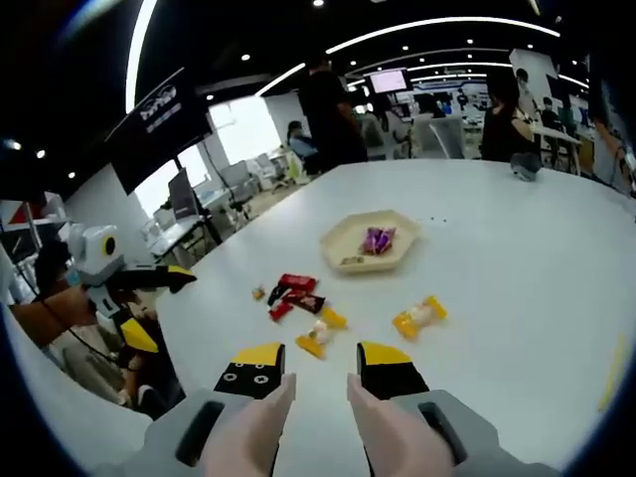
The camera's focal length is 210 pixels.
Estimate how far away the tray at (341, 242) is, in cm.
44.8
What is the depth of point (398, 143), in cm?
173.4
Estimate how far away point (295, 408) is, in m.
0.205
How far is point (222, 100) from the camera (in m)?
3.973
